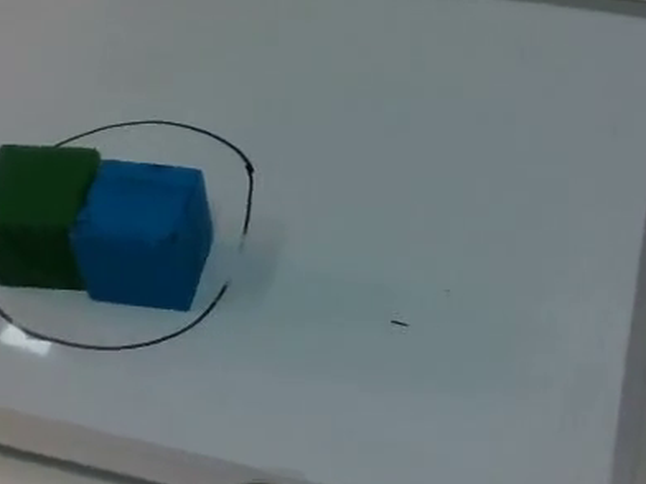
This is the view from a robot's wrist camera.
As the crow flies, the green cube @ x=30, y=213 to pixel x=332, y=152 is 0.171 m.
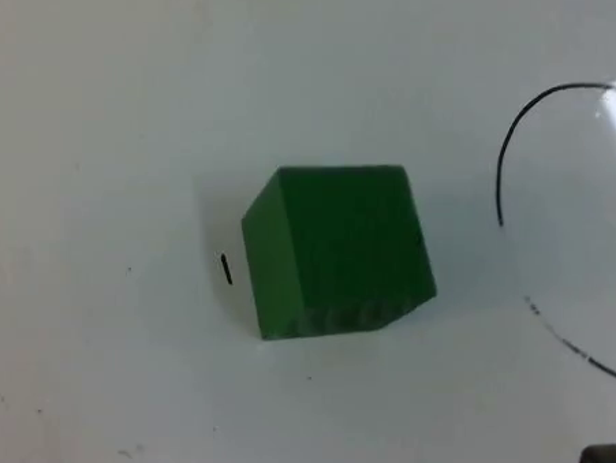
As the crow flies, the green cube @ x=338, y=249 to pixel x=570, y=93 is 0.197 m.
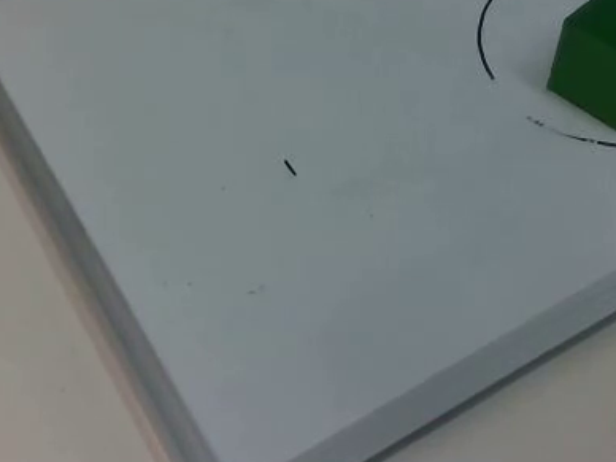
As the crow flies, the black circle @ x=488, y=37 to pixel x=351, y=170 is 0.128 m.
